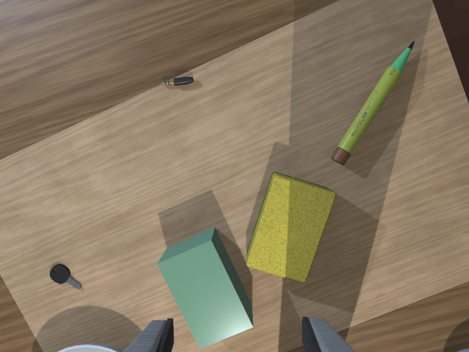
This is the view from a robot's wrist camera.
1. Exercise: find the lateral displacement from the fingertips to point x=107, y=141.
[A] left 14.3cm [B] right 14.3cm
[A]
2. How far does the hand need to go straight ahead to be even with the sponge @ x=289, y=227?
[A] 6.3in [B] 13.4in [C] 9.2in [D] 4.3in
[C]
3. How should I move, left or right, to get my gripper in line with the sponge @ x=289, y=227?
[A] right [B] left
[A]
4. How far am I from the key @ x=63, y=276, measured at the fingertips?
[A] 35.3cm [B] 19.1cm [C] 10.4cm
[A]
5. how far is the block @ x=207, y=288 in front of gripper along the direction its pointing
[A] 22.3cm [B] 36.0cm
[A]
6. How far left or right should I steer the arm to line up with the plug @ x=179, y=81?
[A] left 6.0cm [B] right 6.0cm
[A]
